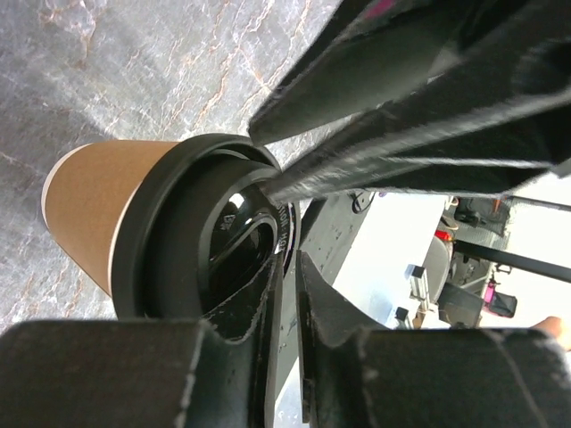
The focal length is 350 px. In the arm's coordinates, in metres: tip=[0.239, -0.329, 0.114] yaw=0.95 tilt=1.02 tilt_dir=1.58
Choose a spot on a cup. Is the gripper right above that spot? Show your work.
Cup: pixel (89, 205)
Where the gripper would land: (281, 257)
Error right in the image ≈ -0.055 m
Error up in the image ≈ 0.030 m
Image right, in the arm's axes = (cos(yaw), sin(yaw)) = (cos(0.95), sin(0.95)) = (0.582, 0.813)
Image up, in the arm's axes = (-sin(yaw), cos(yaw)) = (-0.813, 0.582)
Move = error right · image right + error up · image up = -0.055 · (0.582, 0.813) + 0.030 · (-0.813, 0.582) = (-0.056, -0.027) m
Goal = tip + move = (0.239, -0.329) + (-0.056, -0.027) = (0.183, -0.356) m
Length of the move = √((-0.056)² + (-0.027)²) = 0.062 m
Lined up (within 0.02 m)? 0.062 ≥ 0.02, so no
